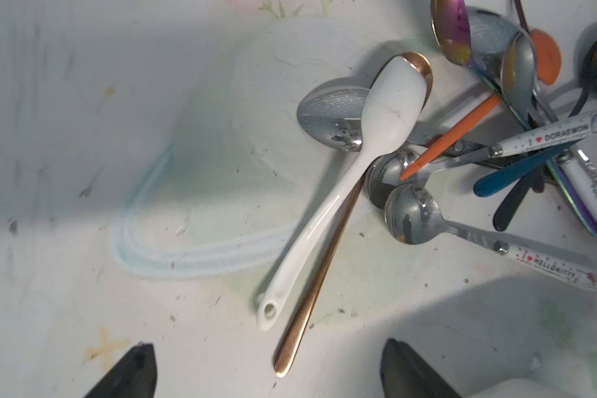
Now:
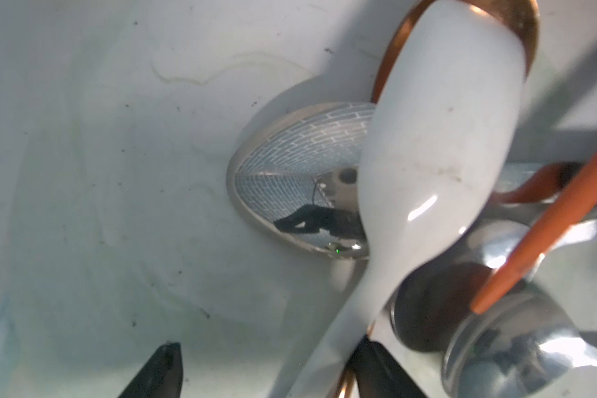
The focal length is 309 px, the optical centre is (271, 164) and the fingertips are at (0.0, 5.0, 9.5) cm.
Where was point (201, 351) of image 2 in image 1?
[269, 192]
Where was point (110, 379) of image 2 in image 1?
[217, 197]
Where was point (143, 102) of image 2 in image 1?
[265, 66]
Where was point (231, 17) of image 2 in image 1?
[312, 42]
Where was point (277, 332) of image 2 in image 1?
[308, 189]
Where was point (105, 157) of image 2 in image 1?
[241, 86]
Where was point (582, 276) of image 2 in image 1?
[445, 193]
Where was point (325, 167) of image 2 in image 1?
[339, 116]
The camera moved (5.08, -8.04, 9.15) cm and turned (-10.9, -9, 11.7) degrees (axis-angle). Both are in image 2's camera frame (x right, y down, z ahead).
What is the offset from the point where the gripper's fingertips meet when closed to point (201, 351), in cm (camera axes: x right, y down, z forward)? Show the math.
In image 1: (269, 192)
Lens distortion: small
Corrected for the turn = (269, 192) rotated by (10.9, 9, -11.7) degrees = (317, 128)
Parallax in y = 128 - 351 = -223 px
Pixels from centre = 128 - 164 = -36 px
Depth = (focal length · move down - pixels from centre · move ahead) / parallax = (309 · (-8.04) - (-36) · 9.15) / (-223) = (-2484.36 - (-329.4)) / (-223) = -2154.96 / (-223) = 9.7 cm
Right of the camera ≈ -2.2 cm
Down from the camera ≈ 5.4 cm
Offset = (right, down, depth) - fingertips = (-2.2, 5.4, 9.7) - (0.0, 5.0, 9.5) = (-2.2, 0.4, 0.2) cm
Is that point where the fingertips would close? maybe
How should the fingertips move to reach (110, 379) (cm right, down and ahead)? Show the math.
In image 1: (217, 197)
Lens distortion: small
Corrected for the turn = (217, 197) rotated by (10.9, 9, -11.7) degrees = (268, 143)
Parallax in y = 143 - 379 = -236 px
Pixels from centre = 143 - 164 = -21 px
Depth = (focal length · move down - pixels from centre · move ahead) / parallax = (309 · (-8.04) - (-21) · 9.15) / (-236) = (-2484.36 - (-192.15)) / (-236) = -2292.21 / (-236) = 9.7 cm
Right of the camera ≈ -5.1 cm
Down from the camera ≈ 6.3 cm
Offset = (right, down, depth) - fingertips = (-5.1, 6.3, 9.7) - (0.0, 5.0, 9.5) = (-5.1, 1.3, 0.2) cm
Is that point where the fingertips would close? no
